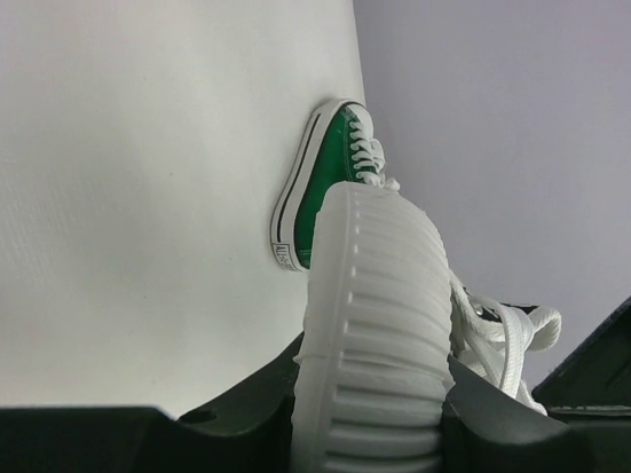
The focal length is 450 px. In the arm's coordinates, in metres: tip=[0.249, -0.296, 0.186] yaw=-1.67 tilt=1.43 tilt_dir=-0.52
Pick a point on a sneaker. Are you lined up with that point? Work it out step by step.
Sneaker: pixel (340, 150)
Going straight down, the gripper lands at: (26, 347)
Gap right in the image ≈ 0.248 m
Gap up in the image ≈ 0.226 m
Image right, in the arm's axes = (cos(yaw), sin(yaw)) = (cos(-1.67), sin(-1.67)) = (-0.099, -0.995)
Image up, in the arm's axes = (-sin(yaw), cos(yaw)) = (0.995, -0.099)
Move = gap right * image right + gap up * image up = 0.248 * (-0.099, -0.995) + 0.226 * (0.995, -0.099) = (0.200, -0.269) m
Goal = tip + move = (0.249, -0.296) + (0.200, -0.269) = (0.449, -0.565) m
Distance to move = sqrt(0.200^2 + (-0.269)^2) = 0.335 m
Lined up (within 0.02 m)? 0.335 >= 0.02, so no
